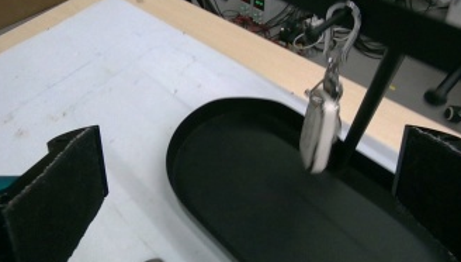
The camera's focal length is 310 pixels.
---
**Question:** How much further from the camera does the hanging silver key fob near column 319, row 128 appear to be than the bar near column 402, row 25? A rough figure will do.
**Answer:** Depth difference is 55 millimeters.

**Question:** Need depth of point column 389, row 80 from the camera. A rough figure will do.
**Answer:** Looks like 203 millimeters.

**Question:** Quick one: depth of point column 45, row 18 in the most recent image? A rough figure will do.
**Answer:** Somewhere near 540 millimeters.

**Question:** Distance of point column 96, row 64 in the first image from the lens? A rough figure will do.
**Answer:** Point column 96, row 64 in the first image sits about 433 millimeters away.

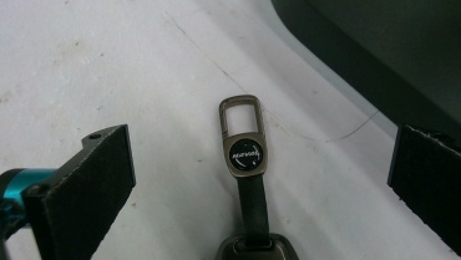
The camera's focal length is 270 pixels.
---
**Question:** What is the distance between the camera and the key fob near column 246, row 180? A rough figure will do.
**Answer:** Roughly 123 millimeters.

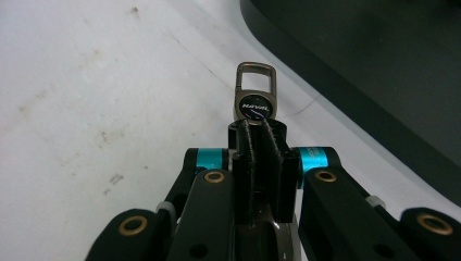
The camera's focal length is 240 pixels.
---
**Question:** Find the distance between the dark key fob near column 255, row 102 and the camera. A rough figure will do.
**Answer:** I'd estimate 118 millimeters.

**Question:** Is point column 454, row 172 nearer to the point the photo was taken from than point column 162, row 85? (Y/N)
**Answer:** Y.

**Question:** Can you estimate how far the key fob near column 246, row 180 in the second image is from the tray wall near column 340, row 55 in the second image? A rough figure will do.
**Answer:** That's roughly 77 millimeters.

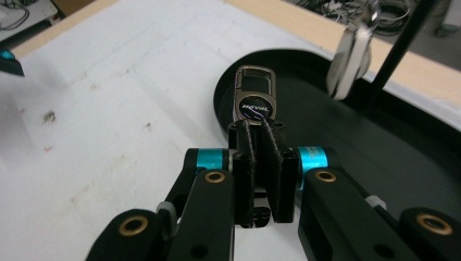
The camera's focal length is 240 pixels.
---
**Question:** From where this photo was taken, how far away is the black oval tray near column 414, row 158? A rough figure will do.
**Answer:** I'd say 240 millimeters.

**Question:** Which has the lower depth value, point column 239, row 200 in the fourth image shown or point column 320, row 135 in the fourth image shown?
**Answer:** The closer one is point column 239, row 200 in the fourth image shown.

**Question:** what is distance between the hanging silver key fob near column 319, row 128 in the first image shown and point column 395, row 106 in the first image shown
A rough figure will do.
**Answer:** My estimate is 231 millimeters.

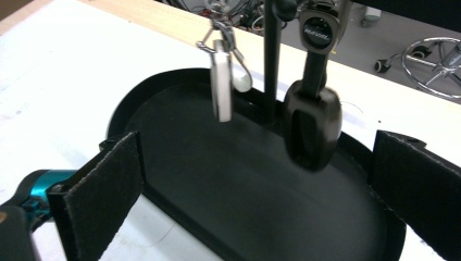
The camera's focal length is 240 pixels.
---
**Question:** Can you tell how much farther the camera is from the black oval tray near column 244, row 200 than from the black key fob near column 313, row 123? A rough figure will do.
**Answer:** Roughly 77 millimeters.

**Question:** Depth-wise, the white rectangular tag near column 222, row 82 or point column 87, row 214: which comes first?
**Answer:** Point column 87, row 214 sits closer.

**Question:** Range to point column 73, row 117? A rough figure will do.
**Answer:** About 302 millimeters from the camera.

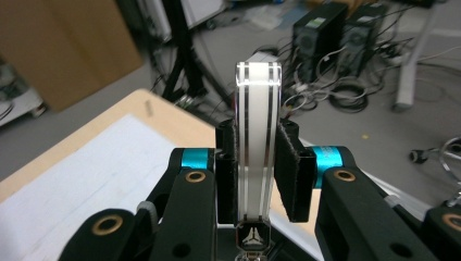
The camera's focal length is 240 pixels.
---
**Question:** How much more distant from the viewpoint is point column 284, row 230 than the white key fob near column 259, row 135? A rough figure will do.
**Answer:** That's about 234 millimeters.

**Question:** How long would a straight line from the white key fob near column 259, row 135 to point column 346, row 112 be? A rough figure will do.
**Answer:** They're about 1394 millimeters apart.

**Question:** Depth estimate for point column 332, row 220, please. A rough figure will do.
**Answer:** 64 millimeters from the camera.

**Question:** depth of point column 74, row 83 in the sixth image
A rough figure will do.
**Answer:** Estimated at 1676 millimeters.

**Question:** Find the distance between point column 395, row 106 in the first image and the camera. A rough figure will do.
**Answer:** It's about 398 millimeters away.

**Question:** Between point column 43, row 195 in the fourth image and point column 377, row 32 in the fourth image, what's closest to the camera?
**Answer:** Should be point column 43, row 195 in the fourth image.

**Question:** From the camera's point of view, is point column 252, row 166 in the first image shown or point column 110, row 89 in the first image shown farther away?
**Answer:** The more distant is point column 110, row 89 in the first image shown.

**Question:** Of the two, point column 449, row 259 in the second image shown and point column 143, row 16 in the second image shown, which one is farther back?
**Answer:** Probably point column 143, row 16 in the second image shown.

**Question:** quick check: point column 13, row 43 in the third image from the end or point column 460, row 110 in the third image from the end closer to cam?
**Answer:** Point column 460, row 110 in the third image from the end is in front.

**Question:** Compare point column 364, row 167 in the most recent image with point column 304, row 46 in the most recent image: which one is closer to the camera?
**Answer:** That's point column 364, row 167 in the most recent image.

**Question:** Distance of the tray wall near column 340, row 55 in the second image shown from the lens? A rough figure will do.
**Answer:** It's 132 millimeters away.

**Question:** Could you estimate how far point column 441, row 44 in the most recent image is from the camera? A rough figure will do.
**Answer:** 1630 millimeters.

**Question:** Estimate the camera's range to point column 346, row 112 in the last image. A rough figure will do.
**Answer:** Somewhere near 1328 millimeters.

